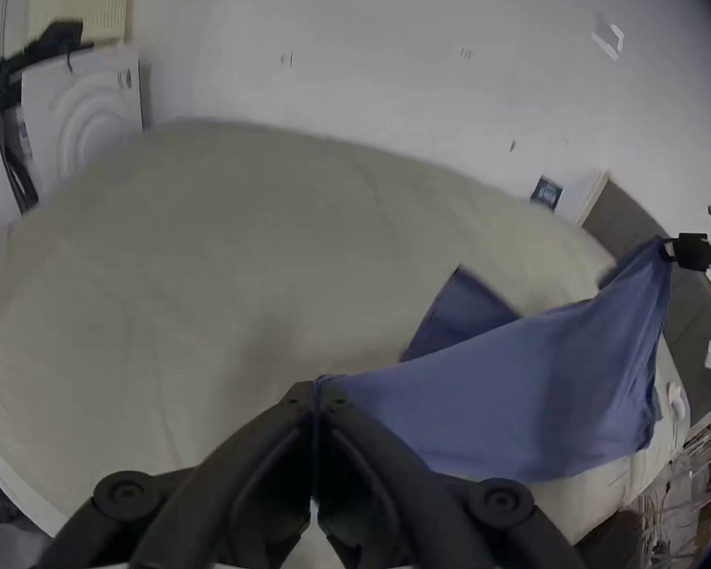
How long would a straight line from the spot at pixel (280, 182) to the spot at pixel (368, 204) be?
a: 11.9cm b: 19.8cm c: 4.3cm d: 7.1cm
b

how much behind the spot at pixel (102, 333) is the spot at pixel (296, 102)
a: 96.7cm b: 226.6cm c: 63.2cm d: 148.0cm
c

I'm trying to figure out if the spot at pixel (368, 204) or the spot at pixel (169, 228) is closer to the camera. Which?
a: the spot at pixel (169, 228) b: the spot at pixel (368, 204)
a

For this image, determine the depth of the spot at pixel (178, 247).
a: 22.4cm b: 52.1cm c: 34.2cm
c

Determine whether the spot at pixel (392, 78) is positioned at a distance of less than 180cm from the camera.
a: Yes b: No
a

